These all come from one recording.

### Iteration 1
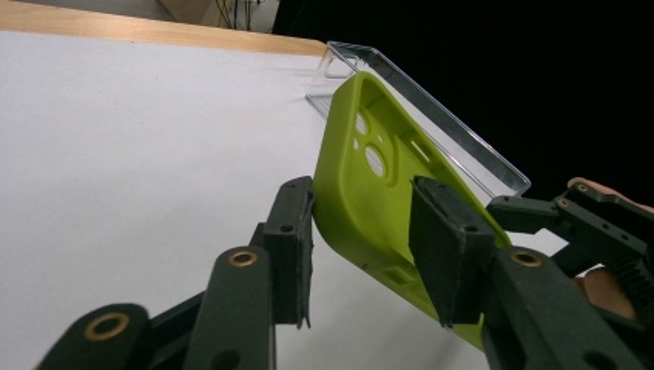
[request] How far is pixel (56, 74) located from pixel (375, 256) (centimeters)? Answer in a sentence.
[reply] The vector from pixel (56, 74) to pixel (375, 256) has a length of 29.9 centimeters.
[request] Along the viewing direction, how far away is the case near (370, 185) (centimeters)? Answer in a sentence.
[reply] The camera is separated from the case near (370, 185) by 15.9 centimeters.

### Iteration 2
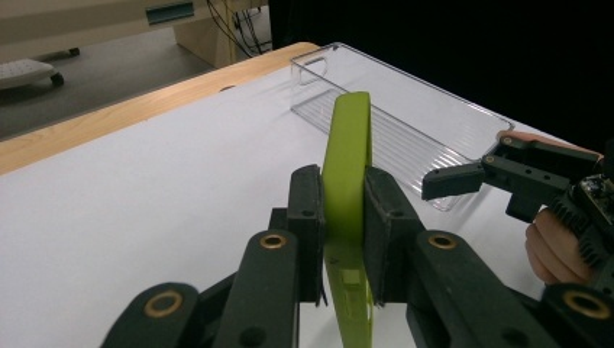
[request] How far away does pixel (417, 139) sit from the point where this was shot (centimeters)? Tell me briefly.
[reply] The distance between the lens and pixel (417, 139) is 31.1 centimeters.
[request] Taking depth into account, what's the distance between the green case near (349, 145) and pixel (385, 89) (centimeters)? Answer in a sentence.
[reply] Pixel (385, 89) lies at a distance from the green case near (349, 145) of about 38.7 centimeters.
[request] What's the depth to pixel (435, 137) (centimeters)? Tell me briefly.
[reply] Pixel (435, 137) sits 40.4 centimeters from the camera.

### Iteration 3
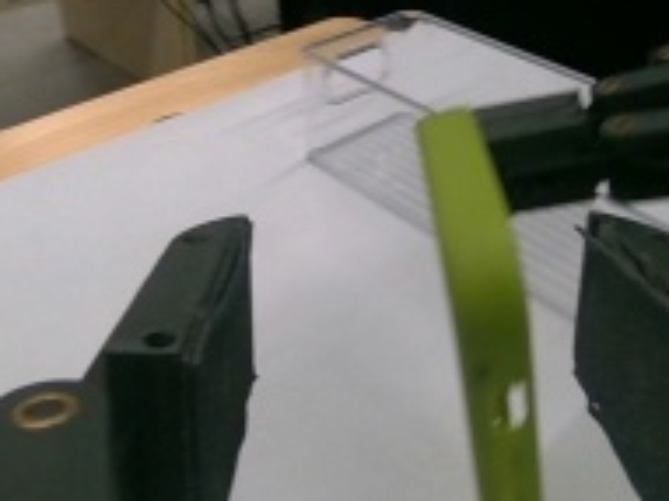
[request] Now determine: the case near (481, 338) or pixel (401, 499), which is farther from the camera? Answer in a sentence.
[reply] Comparing the case near (481, 338) with pixel (401, 499), the object at greater depth is pixel (401, 499).
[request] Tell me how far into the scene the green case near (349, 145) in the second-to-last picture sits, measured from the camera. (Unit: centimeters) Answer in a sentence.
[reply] The green case near (349, 145) in the second-to-last picture sits 9.7 centimeters from the camera.
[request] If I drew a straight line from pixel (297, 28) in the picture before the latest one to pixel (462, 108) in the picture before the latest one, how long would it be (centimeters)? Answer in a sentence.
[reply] The 3D distance between pixel (297, 28) in the picture before the latest one and pixel (462, 108) in the picture before the latest one comes to 123.5 centimeters.
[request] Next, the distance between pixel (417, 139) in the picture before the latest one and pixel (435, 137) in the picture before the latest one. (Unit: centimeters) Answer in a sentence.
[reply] The estimated distance from pixel (435, 137) in the picture before the latest one to pixel (417, 139) in the picture before the latest one is 10.9 centimeters.
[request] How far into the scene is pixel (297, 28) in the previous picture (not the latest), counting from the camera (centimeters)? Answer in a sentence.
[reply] Pixel (297, 28) in the previous picture (not the latest) sits 144.2 centimeters from the camera.
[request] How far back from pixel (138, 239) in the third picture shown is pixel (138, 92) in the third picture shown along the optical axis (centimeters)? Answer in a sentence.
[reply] Along the optical axis, pixel (138, 92) in the third picture shown is offset behind pixel (138, 239) in the third picture shown by 17.7 centimeters.
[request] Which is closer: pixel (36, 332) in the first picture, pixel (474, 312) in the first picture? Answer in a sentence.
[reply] Comparing how far pixel (36, 332) in the first picture and pixel (474, 312) in the first picture are from the camera, the nearer is pixel (474, 312) in the first picture.
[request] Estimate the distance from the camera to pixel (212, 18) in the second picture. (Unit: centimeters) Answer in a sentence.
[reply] From where the picture was taken, pixel (212, 18) in the second picture is about 151.3 centimeters away.
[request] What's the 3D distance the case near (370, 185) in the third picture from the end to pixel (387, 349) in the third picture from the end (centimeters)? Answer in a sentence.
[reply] The vector from the case near (370, 185) in the third picture from the end to pixel (387, 349) in the third picture from the end has a length of 12.7 centimeters.
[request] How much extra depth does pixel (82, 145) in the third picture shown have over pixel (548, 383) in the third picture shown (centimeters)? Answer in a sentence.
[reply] Relative to the camera, pixel (82, 145) in the third picture shown is deeper than pixel (548, 383) in the third picture shown by 19.3 centimeters.
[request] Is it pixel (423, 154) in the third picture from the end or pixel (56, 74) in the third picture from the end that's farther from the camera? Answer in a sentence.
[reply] Between pixel (423, 154) in the third picture from the end and pixel (56, 74) in the third picture from the end, the greater distance from the camera belongs to pixel (56, 74) in the third picture from the end.
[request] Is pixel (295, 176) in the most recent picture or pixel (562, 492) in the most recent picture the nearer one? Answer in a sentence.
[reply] Of the two, pixel (295, 176) in the most recent picture and pixel (562, 492) in the most recent picture, the one nearest the camera is pixel (562, 492) in the most recent picture.
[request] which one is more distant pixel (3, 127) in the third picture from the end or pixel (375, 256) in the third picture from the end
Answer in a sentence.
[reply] Out of pixel (3, 127) in the third picture from the end and pixel (375, 256) in the third picture from the end, the one further from the camera is pixel (3, 127) in the third picture from the end.
